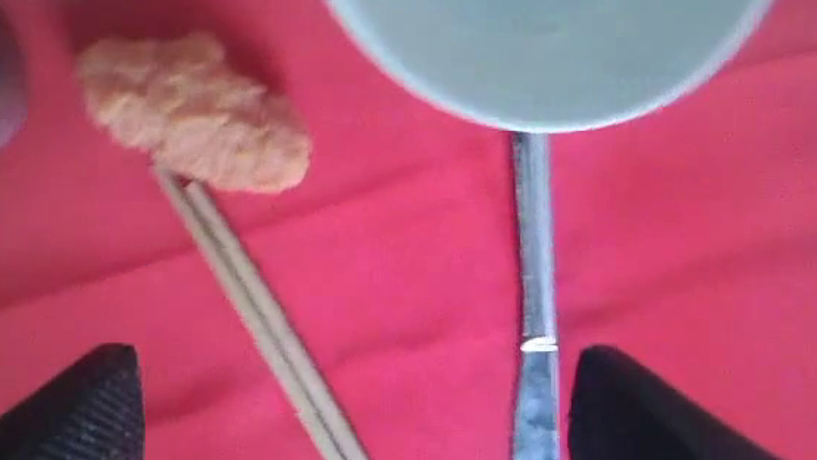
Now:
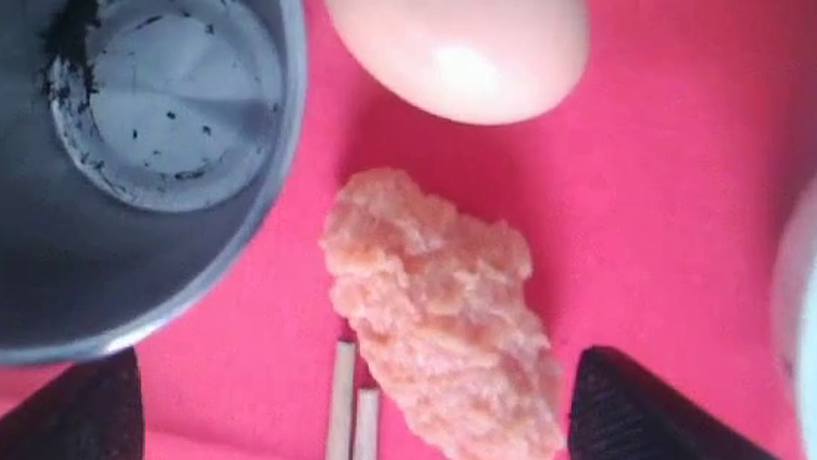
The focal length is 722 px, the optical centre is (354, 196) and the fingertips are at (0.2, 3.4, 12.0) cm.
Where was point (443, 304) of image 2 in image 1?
[172, 101]
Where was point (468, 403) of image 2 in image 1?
[232, 151]
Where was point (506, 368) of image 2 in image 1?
[238, 116]
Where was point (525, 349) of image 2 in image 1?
[245, 99]
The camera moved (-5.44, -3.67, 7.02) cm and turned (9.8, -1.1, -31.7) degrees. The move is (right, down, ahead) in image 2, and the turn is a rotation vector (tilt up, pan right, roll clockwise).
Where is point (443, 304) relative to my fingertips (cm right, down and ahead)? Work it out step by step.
Match in image 1: (172, 101)
Lens distortion: small
Without the rotation = (172, 101) rotated by (-9.8, 1.1, 31.7) degrees = (232, 143)
Parallax in x = 232 - 443 = -211 px
Pixels from centre = 232 - 354 = -122 px
Depth = (focal length * move right - pixels from centre * move ahead) / parallax = (722 * (-5.44) - (-122) * 7.02) / (-211) = (-3927.68 - (-856.44)) / (-211) = -3071.24 / (-211) = 14.6 cm
Right of the camera = (x - centre x) * depth / focal length = (443 - 354) * 14.6 / 722 = 1.8 cm
Down from the camera = (y - centre y) * depth / focal length = (304 - 196) * 14.6 / 722 = 2.2 cm
Offset = (right, down, depth) - fingertips = (1.8, 2.2, 14.6) - (0.2, 3.4, 12.0) = (1.6, -1.2, 2.6) cm
Is that point where the fingertips would close? no
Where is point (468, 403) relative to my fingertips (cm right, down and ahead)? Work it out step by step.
Match in image 1: (232, 151)
Lens distortion: small
Without the rotation = (232, 151) rotated by (-9.8, 1.1, 31.7) degrees = (254, 215)
Parallax in x = 254 - 468 = -214 px
Pixels from centre = 254 - 354 = -100 px
Depth = (focal length * move right - pixels from centre * move ahead) / parallax = (722 * (-5.44) - (-100) * 7.02) / (-214) = (-3927.68 - (-702)) / (-214) = -3225.68 / (-214) = 15.1 cm
Right of the camera = (x - centre x) * depth / focal length = (468 - 354) * 15.1 / 722 = 2.4 cm
Down from the camera = (y - centre y) * depth / focal length = (403 - 196) * 15.1 / 722 = 4.3 cm
Offset = (right, down, depth) - fingertips = (2.4, 4.3, 15.1) - (0.2, 3.4, 12.0) = (2.2, 0.9, 3.1) cm
Is that point where the fingertips would close? no
